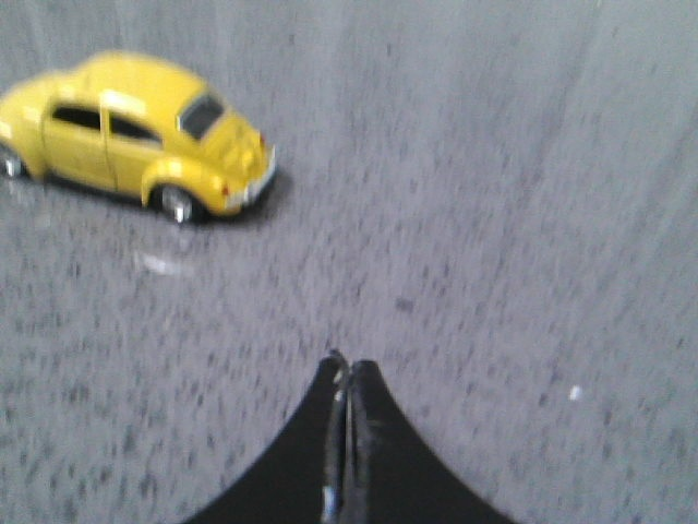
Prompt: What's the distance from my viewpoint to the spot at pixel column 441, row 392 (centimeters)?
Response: Its depth is about 15.0 centimeters.

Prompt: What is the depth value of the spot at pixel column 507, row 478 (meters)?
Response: Maybe 0.134 meters.

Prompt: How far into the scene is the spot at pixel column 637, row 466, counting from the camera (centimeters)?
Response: I'd estimate 14.0 centimeters.

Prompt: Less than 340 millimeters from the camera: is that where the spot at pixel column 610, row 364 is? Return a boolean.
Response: True

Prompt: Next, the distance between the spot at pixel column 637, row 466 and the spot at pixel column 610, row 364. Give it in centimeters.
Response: 3.3 centimeters or so.

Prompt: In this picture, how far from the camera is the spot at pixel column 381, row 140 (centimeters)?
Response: The depth is 25.0 centimeters.

